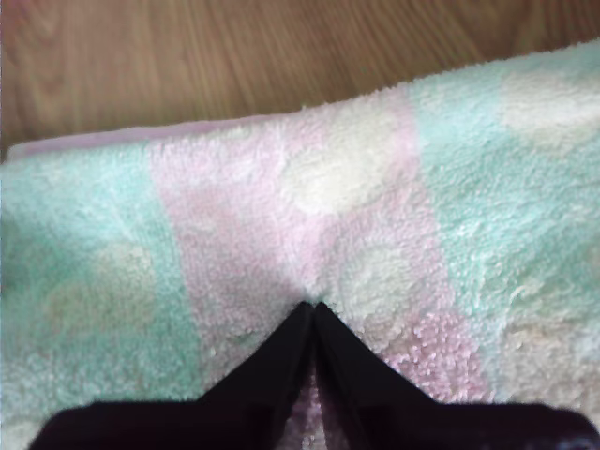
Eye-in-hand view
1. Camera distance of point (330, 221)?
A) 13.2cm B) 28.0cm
A)
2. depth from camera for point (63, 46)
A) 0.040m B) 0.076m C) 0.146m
C)
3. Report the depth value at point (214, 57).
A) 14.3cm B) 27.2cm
A)
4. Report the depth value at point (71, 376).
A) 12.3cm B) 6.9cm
A)
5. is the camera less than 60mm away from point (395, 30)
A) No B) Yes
A)
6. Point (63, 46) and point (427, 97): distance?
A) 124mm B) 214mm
A)
